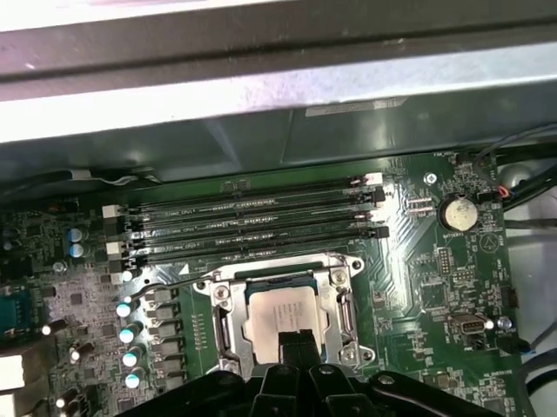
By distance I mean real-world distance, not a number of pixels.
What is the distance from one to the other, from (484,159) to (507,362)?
12.8cm

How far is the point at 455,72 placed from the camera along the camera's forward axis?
0.200 ft

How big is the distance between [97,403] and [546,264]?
29.8cm

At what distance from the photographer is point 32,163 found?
0.13 meters

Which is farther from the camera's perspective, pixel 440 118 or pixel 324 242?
pixel 324 242

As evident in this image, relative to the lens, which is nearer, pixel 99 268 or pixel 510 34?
pixel 510 34

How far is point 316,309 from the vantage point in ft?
0.66

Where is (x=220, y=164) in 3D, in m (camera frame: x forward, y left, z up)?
(0.175, 0.028, 0.024)

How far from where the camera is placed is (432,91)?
6.1 centimetres

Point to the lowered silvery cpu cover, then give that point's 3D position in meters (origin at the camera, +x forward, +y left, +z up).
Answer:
(227, 321), at (0.202, 0.029, -0.064)

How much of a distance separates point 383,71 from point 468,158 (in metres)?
0.18

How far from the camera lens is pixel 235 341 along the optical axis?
0.659ft

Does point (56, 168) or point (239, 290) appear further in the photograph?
point (239, 290)

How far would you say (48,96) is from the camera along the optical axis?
0.06 metres

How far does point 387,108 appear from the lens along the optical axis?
0.11m

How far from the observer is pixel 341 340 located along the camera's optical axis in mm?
202

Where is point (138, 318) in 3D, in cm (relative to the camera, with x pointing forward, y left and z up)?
(20.5, 8.2, -6.4)

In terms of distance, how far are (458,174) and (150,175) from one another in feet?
0.60
